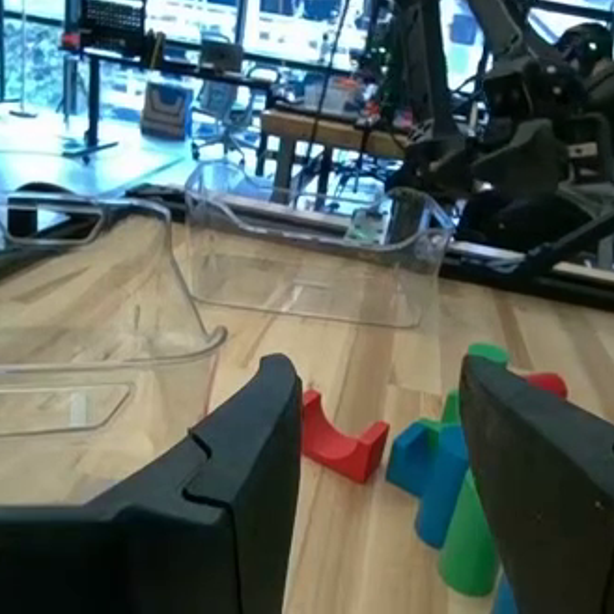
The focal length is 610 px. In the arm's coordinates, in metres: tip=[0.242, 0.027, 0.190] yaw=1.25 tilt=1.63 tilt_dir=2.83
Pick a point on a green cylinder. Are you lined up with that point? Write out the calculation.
Green cylinder: at (465, 555)
Going straight down, the gripper lands: below the image
Offset right in the image ≈ 0.083 m
Offset up in the image ≈ 0.144 m
Image right, in the arm's axes = (cos(yaw), sin(yaw)) = (cos(1.25), sin(1.25)) = (0.315, 0.949)
Image up, in the arm's axes = (-sin(yaw), cos(yaw)) = (-0.949, 0.315)
Move = offset right * image right + offset up * image up = 0.083 * (0.315, 0.949) + 0.144 * (-0.949, 0.315) = (-0.111, 0.124) m
Goal = tip + move = (0.242, 0.027) + (-0.111, 0.124) = (0.131, 0.151) m
Distance to move = sqrt((-0.111)^2 + 0.124^2) = 0.166 m
Lined up (within 0.02 m)? 0.166 >= 0.02, so no
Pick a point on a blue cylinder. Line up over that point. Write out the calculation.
Blue cylinder: at (441, 491)
Going straight down, the gripper lands: below the image
Offset right in the image ≈ 0.075 m
Offset up in the image ≈ 0.181 m
Image right, in the arm's axes = (cos(yaw), sin(yaw)) = (cos(1.25), sin(1.25)) = (0.315, 0.949)
Image up, in the arm's axes = (-sin(yaw), cos(yaw)) = (-0.949, 0.315)
Move = offset right * image right + offset up * image up = 0.075 * (0.315, 0.949) + 0.181 * (-0.949, 0.315) = (-0.148, 0.128) m
Goal = tip + move = (0.242, 0.027) + (-0.148, 0.128) = (0.094, 0.155) m
Distance to move = sqrt((-0.148)^2 + 0.128^2) = 0.196 m
Lined up already (within 0.02 m)? 0.196 >= 0.02, so no
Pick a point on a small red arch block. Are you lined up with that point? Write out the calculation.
Small red arch block: at (346, 454)
Going straight down, the gripper lands: below the image
Offset right in the image ≈ 0.026 m
Offset up in the image ≈ 0.224 m
Image right, in the arm's axes = (cos(yaw), sin(yaw)) = (cos(1.25), sin(1.25)) = (0.315, 0.949)
Image up, in the arm's axes = (-sin(yaw), cos(yaw)) = (-0.949, 0.315)
Move = offset right * image right + offset up * image up = 0.026 * (0.315, 0.949) + 0.224 * (-0.949, 0.315) = (-0.204, 0.095) m
Goal = tip + move = (0.242, 0.027) + (-0.204, 0.095) = (0.038, 0.122) m
Distance to move = sqrt((-0.204)^2 + 0.095^2) = 0.225 m
Lined up (within 0.02 m)? 0.225 >= 0.02, so no
